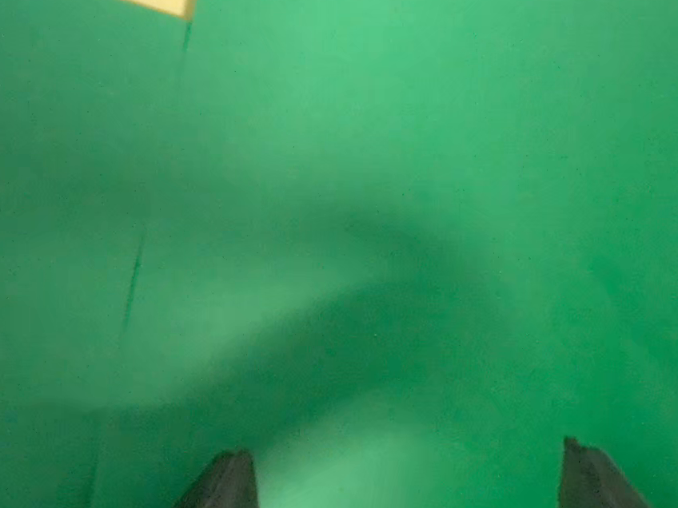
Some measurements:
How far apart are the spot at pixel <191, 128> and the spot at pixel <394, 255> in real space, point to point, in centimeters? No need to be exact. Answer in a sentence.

They're about 6 cm apart.

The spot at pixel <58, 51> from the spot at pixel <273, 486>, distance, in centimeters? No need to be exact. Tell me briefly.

About 8 cm.

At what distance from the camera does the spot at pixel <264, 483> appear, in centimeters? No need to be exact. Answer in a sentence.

Its depth is about 11 cm.

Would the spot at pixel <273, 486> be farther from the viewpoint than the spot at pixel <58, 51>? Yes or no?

Yes.

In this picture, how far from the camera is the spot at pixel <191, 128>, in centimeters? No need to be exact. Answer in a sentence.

The depth is 10 cm.

